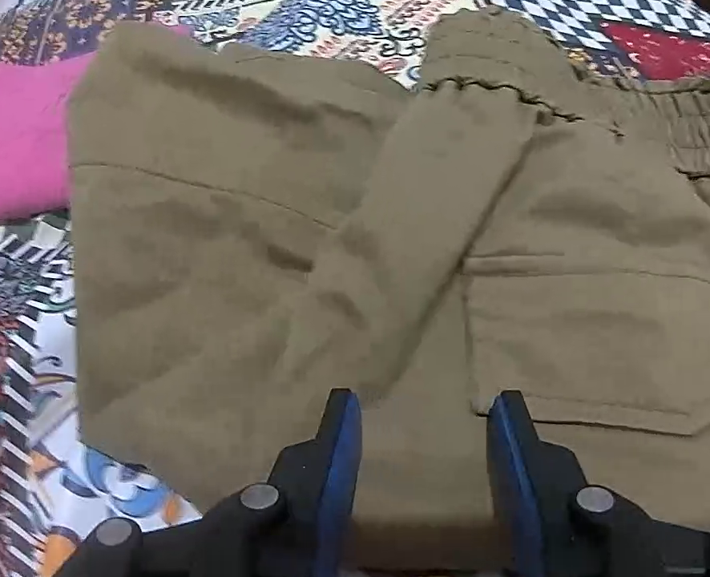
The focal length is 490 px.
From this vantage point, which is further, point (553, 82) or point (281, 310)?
point (553, 82)

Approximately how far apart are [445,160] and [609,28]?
9.60 inches

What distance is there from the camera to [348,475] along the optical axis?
96mm

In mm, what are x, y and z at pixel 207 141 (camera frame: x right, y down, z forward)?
(-50, -48, 154)

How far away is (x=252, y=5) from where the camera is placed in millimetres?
339

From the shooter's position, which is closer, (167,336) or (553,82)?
(167,336)

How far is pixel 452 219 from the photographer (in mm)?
129

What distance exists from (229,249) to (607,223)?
0.113 metres

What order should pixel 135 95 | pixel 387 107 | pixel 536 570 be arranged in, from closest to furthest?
pixel 536 570 < pixel 135 95 < pixel 387 107

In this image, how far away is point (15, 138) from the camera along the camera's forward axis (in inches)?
9.02

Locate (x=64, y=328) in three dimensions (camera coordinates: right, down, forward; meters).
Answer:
(-0.113, 0.016, 0.166)

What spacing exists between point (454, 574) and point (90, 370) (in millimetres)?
116

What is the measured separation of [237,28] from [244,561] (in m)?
0.360

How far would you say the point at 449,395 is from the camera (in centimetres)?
11.9

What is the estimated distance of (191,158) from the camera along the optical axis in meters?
0.149

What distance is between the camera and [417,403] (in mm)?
119

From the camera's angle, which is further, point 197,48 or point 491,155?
point 197,48

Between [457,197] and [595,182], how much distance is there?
0.146 ft

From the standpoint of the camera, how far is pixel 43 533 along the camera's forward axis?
125 millimetres

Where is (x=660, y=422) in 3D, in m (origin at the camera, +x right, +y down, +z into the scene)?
(0.078, 0.035, 0.106)

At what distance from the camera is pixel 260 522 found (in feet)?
0.237

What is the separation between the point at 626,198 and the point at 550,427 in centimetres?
7.5

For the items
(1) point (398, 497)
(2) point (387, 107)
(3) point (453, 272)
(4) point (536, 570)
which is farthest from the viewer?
(2) point (387, 107)
